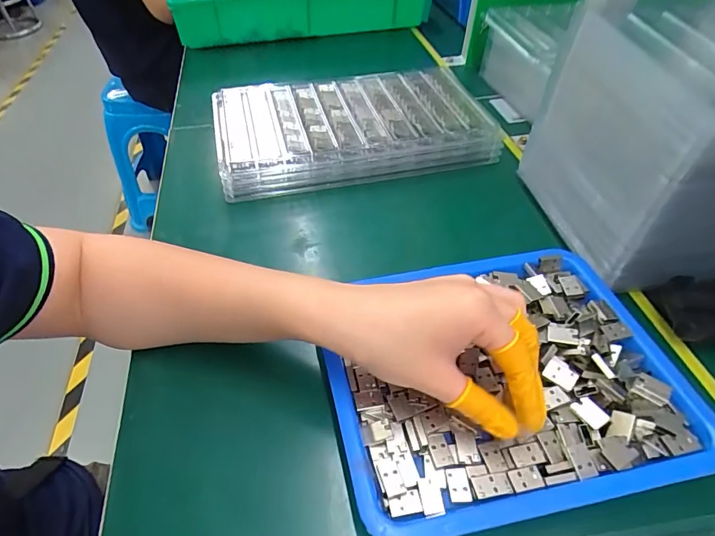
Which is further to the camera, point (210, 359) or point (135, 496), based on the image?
point (210, 359)

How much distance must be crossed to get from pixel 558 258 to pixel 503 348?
0.489ft

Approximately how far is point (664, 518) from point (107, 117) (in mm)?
1518

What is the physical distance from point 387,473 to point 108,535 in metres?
0.16

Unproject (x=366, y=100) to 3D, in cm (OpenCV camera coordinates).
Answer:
(0.9, -19.6, 50.8)

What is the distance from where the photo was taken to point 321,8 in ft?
2.31

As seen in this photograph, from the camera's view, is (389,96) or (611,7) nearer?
(611,7)

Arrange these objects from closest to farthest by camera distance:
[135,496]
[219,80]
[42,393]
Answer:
[135,496], [219,80], [42,393]

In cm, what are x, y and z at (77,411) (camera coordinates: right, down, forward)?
(-72.8, 37.4, 107.1)

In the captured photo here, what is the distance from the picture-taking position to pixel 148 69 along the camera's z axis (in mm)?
1094

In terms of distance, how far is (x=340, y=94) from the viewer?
1.672 ft

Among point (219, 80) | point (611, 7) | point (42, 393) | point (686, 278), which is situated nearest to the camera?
point (686, 278)

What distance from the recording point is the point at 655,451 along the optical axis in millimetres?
265

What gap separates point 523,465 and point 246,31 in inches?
28.23

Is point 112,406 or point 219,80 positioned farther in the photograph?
point 112,406

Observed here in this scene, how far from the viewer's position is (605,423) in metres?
0.27

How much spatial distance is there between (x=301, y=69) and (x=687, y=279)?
702 mm

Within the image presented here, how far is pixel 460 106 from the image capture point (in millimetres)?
495

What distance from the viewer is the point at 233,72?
0.69 meters

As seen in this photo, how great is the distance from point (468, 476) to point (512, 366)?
7.3cm

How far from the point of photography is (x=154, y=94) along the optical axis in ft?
3.80

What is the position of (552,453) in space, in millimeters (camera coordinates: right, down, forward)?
(114, 109, 264)

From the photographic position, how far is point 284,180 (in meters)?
0.43
